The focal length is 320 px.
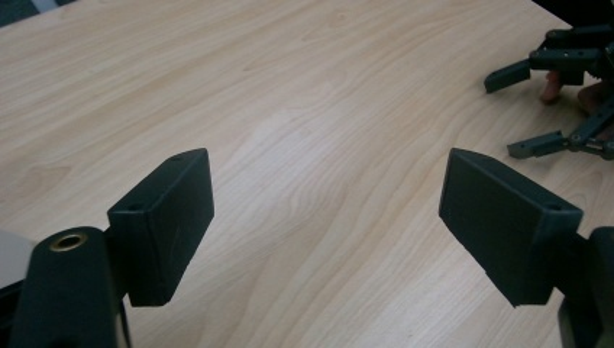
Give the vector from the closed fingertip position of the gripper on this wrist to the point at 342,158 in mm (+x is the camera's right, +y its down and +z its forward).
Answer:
(21, -16, 168)

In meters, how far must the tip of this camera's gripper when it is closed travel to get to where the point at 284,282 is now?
0.14

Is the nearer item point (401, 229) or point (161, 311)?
point (161, 311)

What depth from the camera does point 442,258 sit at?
9.75 inches

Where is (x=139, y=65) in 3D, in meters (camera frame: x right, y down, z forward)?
(-0.162, -0.105, 0.302)

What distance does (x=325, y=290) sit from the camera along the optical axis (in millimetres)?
229

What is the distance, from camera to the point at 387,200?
0.869ft

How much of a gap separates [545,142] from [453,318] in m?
0.17

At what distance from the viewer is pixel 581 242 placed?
0.07 metres

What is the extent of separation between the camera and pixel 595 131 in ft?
0.83

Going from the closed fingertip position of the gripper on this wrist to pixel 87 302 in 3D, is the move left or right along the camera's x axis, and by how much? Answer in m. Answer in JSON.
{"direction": "left", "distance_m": 0.046}

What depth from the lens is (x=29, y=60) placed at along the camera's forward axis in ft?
0.96

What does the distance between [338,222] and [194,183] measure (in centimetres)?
17.5

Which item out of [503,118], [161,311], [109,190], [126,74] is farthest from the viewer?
[503,118]

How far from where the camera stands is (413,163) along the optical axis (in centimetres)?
28.5

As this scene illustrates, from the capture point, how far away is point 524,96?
0.34 metres

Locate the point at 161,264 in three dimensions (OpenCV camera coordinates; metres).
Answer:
(-0.034, 0.021, 0.074)

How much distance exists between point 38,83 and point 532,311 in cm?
45.6

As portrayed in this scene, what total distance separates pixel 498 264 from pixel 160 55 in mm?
333

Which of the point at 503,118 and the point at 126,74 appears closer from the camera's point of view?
the point at 126,74

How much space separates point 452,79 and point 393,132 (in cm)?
10.8

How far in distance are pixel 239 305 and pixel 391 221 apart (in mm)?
133

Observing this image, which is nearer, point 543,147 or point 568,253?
point 568,253

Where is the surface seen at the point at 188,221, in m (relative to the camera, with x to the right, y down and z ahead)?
(-0.033, 0.013, 0.088)

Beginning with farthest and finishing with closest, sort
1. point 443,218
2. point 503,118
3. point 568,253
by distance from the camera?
point 503,118 → point 443,218 → point 568,253

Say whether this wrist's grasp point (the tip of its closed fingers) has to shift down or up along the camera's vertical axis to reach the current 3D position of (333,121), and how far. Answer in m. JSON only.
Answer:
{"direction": "up", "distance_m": 0.052}

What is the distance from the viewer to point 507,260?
0.259ft
